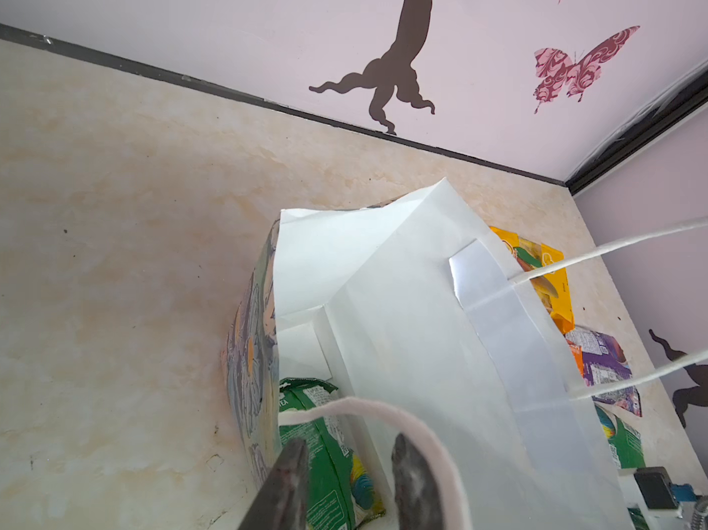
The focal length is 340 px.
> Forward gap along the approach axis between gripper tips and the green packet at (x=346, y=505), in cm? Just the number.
10.3
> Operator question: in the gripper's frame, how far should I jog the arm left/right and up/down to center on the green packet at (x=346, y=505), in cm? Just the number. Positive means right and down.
-0.1, 20.2
